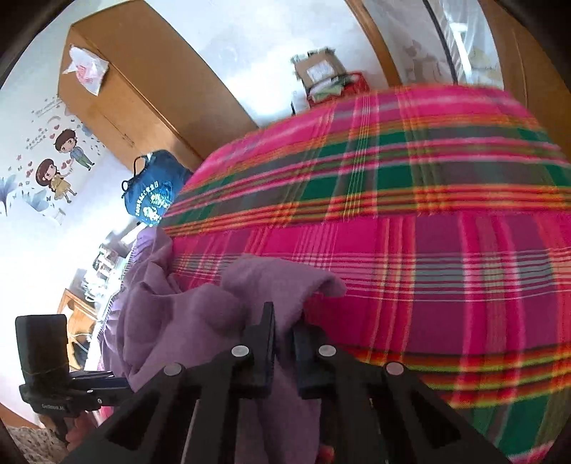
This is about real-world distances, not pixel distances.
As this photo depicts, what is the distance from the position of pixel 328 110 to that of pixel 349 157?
187 mm

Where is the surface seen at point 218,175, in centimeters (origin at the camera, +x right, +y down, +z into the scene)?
(-13.7, -15.6, 42.9)

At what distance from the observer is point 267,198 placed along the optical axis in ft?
0.88

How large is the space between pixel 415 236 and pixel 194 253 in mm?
271

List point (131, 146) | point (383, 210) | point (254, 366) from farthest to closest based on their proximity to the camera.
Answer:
point (131, 146)
point (383, 210)
point (254, 366)

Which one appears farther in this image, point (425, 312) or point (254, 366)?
point (425, 312)

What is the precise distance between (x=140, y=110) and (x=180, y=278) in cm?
113.2

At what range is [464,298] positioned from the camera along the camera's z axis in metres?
0.10

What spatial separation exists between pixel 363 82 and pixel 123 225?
1909 millimetres

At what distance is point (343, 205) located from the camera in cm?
19.4

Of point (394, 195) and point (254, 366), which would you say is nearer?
point (254, 366)

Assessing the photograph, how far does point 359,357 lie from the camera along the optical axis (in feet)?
0.38

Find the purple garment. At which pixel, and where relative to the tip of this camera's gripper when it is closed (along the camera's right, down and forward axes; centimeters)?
(214, 313), offset (-5.0, 0.9, 1.6)

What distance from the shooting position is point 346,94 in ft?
2.57

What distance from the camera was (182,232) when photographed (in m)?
0.36

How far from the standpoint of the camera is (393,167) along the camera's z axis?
186mm

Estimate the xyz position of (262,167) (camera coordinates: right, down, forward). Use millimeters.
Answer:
(-33, -131, 330)

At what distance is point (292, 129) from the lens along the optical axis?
1.194 ft
